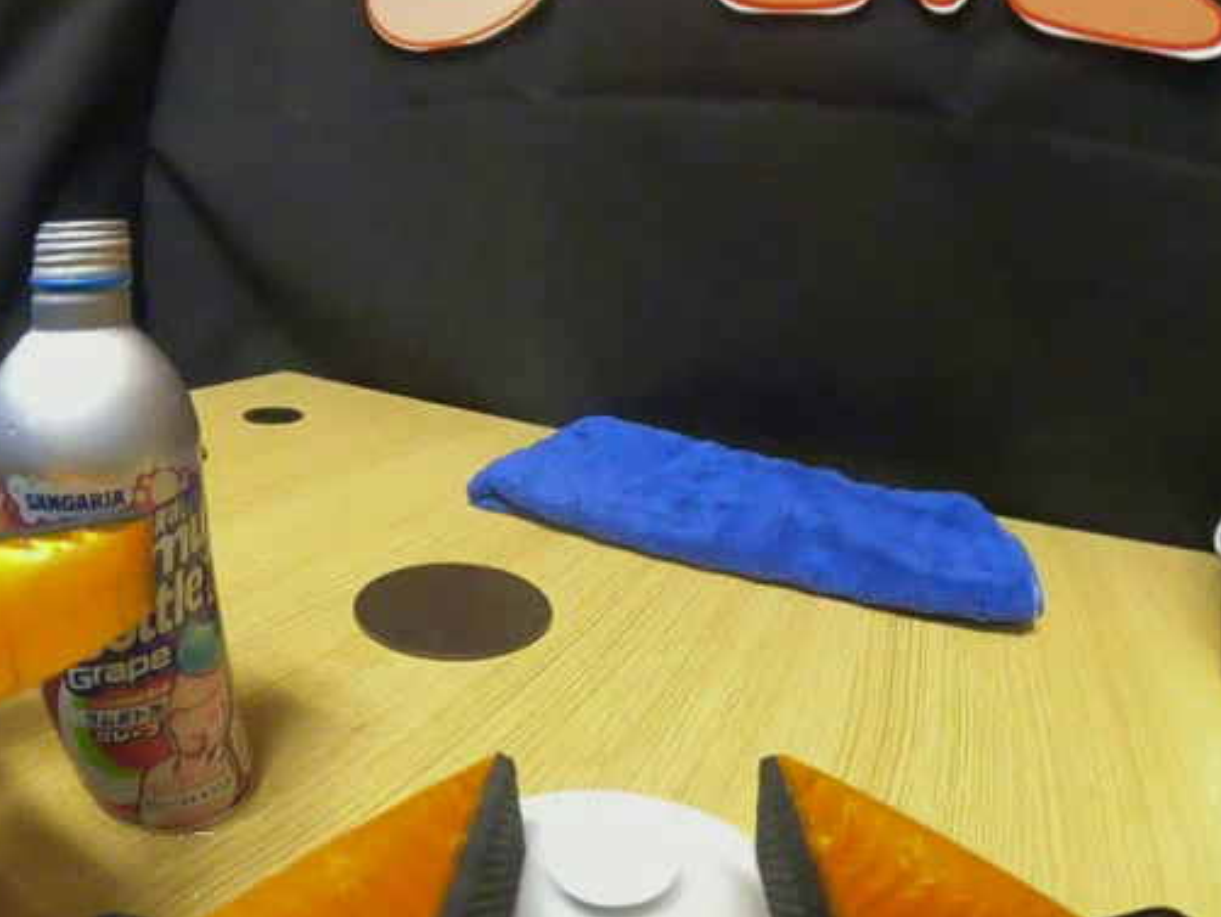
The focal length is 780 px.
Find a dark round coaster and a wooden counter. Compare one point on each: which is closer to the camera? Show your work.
Dark round coaster: pixel (451, 614), depth ≈ 34.7 cm
Wooden counter: pixel (918, 760), depth ≈ 25.6 cm
Depths: 25.6 < 34.7
Closer to the camera: wooden counter
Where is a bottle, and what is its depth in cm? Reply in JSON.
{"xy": [93, 407], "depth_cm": 14.9}
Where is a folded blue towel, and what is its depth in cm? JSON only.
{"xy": [772, 521], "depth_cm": 44.9}
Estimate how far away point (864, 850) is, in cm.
10.5
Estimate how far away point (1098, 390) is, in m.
0.442
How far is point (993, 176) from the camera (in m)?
0.423
